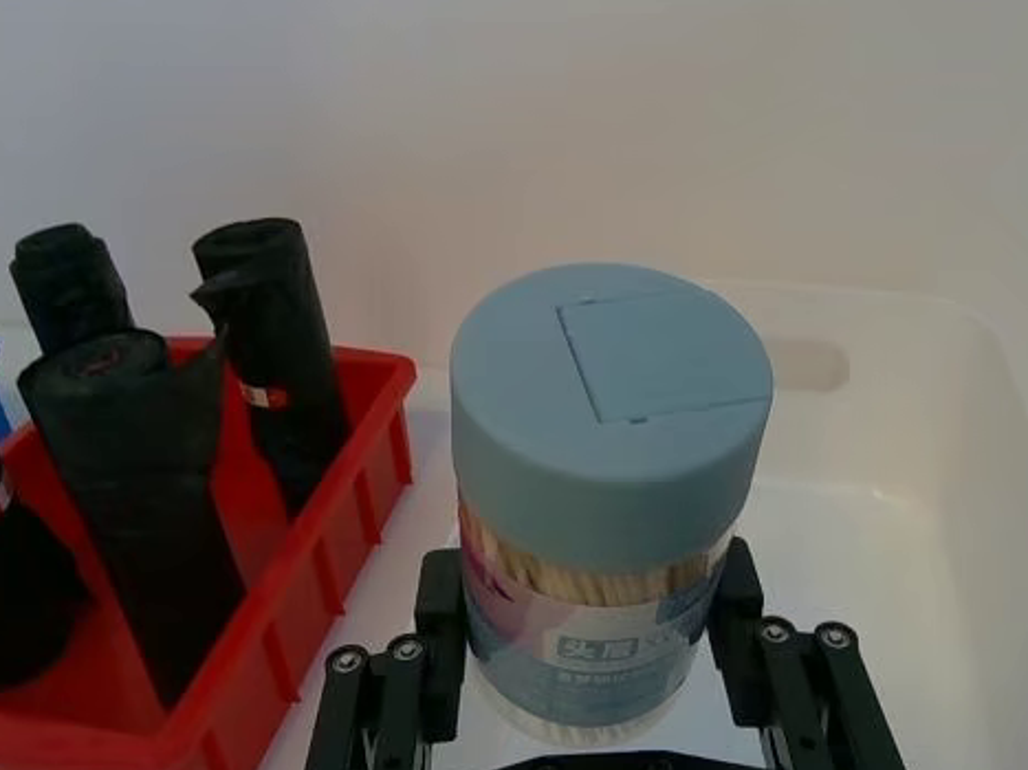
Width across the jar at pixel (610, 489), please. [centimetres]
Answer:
4.1
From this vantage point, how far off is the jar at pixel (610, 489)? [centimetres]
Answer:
10.8
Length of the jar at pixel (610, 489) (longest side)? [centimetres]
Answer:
7.7
